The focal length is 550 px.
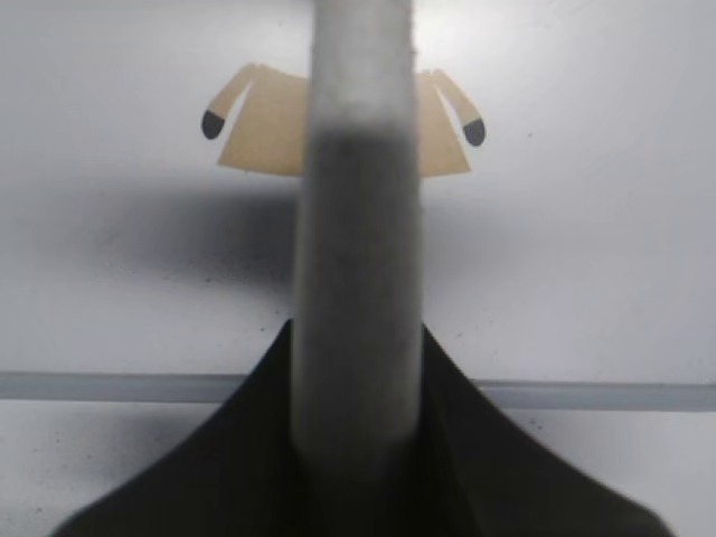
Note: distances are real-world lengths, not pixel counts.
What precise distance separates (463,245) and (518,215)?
0.049ft

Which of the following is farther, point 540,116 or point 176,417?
point 176,417

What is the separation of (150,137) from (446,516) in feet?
0.35

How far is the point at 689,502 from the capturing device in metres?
0.16

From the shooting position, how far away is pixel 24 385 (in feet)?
0.49

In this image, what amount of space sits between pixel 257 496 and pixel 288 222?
0.268ft

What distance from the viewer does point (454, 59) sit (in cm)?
12.5

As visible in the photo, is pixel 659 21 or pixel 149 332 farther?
pixel 149 332

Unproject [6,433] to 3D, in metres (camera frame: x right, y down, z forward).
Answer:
(-0.102, 0.054, 0.159)

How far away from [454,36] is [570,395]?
9.3 centimetres

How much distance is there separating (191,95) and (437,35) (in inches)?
2.30

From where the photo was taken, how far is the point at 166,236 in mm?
138

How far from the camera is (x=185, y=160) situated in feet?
0.44

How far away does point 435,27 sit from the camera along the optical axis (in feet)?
0.41

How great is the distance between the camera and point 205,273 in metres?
0.14

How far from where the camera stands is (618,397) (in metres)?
0.14

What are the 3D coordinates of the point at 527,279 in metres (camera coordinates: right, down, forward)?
(0.042, 0.008, 0.137)

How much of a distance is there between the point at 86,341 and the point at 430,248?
9.3 centimetres

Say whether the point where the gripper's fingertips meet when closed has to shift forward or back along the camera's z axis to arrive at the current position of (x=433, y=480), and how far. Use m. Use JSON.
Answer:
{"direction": "back", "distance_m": 0.047}

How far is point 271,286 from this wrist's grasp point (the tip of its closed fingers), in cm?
3.2

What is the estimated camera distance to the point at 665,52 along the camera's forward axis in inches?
4.85

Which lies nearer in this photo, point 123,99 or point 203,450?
point 203,450

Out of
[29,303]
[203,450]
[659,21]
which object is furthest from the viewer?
[29,303]

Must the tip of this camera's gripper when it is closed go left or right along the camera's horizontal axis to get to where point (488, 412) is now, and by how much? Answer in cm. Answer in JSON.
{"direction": "right", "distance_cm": 2.0}

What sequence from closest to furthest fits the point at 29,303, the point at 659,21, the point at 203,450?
the point at 203,450
the point at 659,21
the point at 29,303

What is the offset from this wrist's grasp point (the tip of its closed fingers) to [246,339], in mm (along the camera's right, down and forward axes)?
(-29, -1, 23)

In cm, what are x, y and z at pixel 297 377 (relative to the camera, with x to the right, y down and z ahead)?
(-1.0, 2.1, 9.0)
